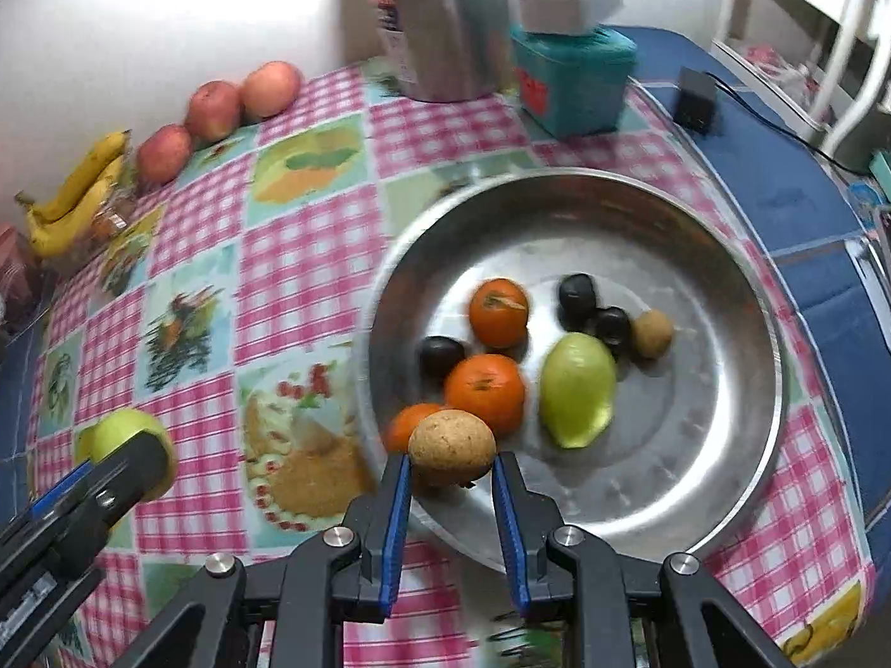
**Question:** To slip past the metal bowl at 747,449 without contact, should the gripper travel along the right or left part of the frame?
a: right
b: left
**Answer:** b

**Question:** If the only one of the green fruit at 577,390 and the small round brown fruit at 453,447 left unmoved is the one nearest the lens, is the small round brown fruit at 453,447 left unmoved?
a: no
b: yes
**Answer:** b

